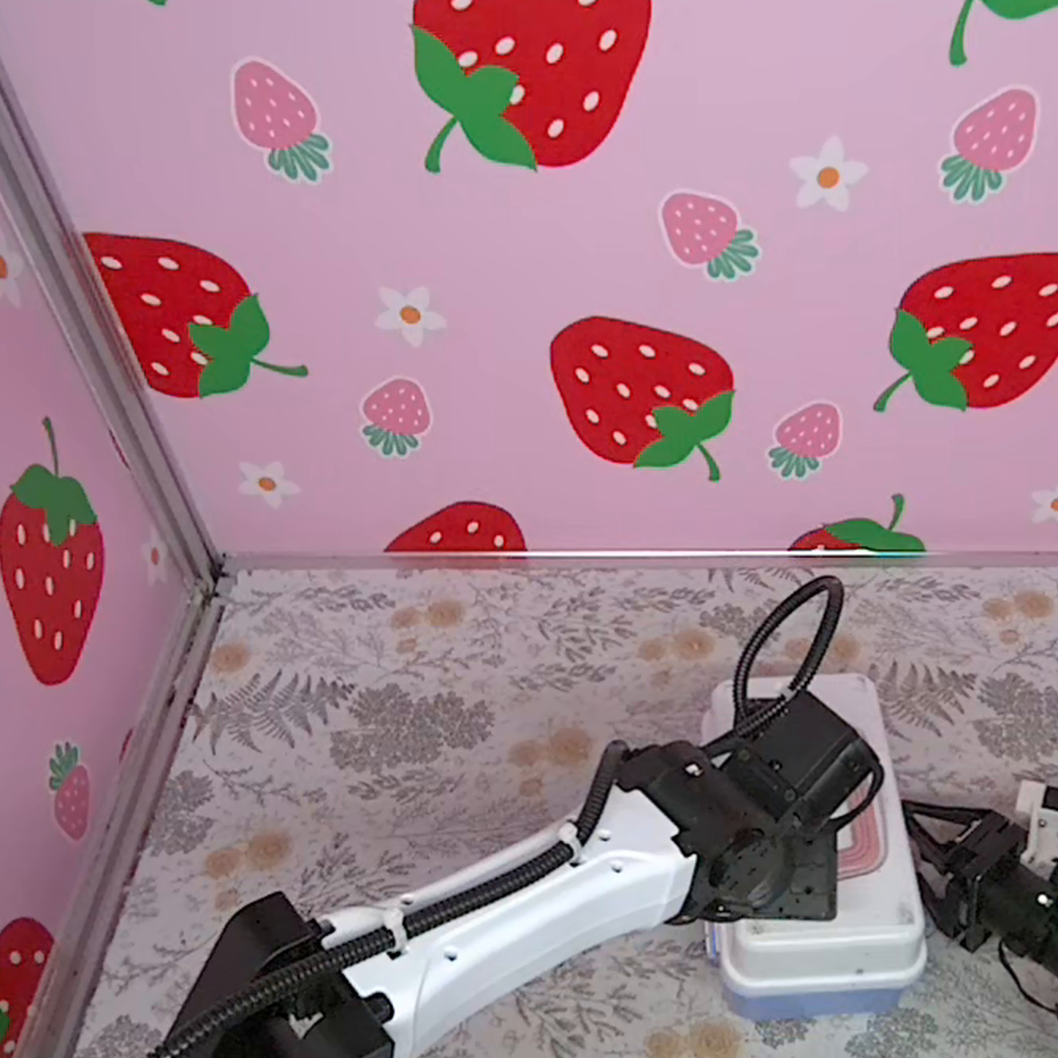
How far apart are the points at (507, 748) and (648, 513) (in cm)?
30.3
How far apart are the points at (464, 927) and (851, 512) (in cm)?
82.8
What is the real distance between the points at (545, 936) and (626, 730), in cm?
57.8
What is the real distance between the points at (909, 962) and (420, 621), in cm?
61.4
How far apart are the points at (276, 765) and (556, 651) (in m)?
0.29
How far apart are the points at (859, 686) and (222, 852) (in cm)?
57.7
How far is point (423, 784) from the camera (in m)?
1.07
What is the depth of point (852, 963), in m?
0.85
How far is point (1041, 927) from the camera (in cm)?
85.1
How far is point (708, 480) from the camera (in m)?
1.20
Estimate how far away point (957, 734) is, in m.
1.10
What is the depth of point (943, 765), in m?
1.08
